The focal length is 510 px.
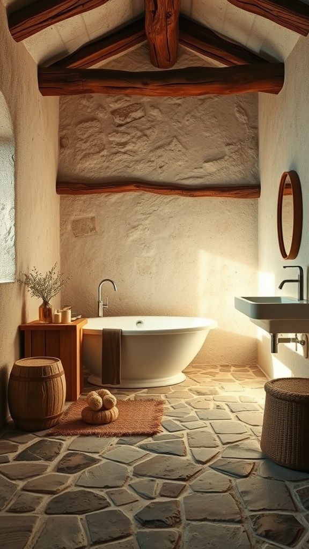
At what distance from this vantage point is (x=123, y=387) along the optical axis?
4293 mm

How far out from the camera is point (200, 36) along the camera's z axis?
4.91 metres

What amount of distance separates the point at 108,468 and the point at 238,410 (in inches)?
52.0

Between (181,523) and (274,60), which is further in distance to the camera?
(274,60)

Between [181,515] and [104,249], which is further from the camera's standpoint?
[104,249]

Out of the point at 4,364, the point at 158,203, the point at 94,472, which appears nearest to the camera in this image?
the point at 94,472

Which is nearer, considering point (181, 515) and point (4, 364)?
point (181, 515)

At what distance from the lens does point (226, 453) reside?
9.28ft

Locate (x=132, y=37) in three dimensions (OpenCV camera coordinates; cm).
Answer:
(-22, -230, 491)

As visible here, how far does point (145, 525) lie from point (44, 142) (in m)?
3.44

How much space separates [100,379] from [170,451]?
5.58 ft

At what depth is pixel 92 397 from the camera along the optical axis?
3377mm

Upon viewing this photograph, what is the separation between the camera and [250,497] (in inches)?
89.8

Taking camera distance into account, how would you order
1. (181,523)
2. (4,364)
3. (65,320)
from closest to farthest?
(181,523)
(4,364)
(65,320)

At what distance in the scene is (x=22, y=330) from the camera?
12.3 ft

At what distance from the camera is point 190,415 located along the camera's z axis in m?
3.53

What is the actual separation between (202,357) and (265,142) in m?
2.24

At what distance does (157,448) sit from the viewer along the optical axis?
2914mm

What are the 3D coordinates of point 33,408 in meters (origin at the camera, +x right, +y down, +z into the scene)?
(-0.76, 0.85, 3.20)

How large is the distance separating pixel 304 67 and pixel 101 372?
9.23ft

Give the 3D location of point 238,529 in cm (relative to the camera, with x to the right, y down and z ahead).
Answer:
(33, 101, 201)

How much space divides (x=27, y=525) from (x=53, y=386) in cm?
124

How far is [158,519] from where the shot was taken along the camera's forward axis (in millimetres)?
2082
